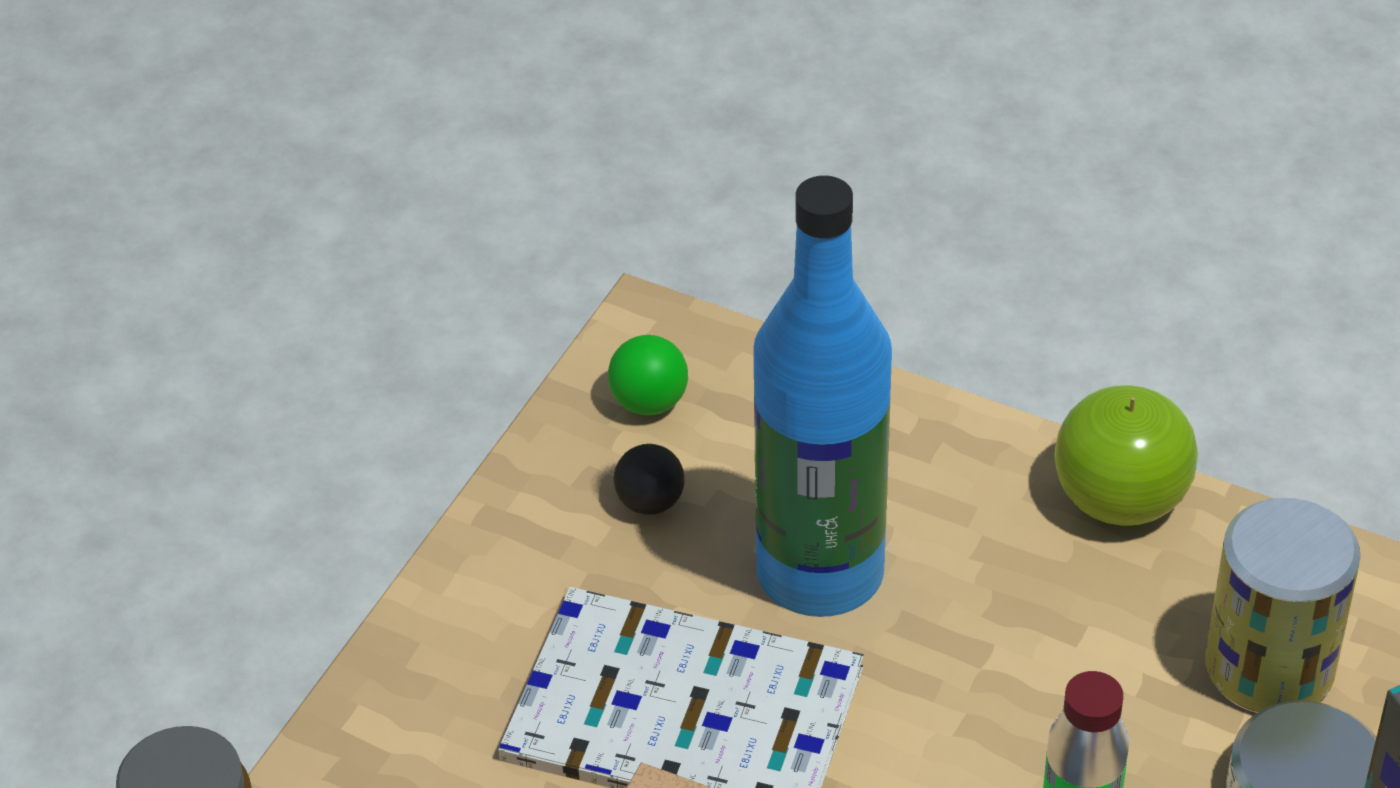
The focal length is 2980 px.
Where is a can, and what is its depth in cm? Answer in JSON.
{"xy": [1281, 603], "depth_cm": 160.9}
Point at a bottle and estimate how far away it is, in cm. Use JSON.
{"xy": [821, 421], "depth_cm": 161.8}
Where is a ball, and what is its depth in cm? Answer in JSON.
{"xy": [649, 479], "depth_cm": 176.7}
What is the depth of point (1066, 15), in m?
3.34
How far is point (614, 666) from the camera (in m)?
1.71
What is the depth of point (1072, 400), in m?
2.94
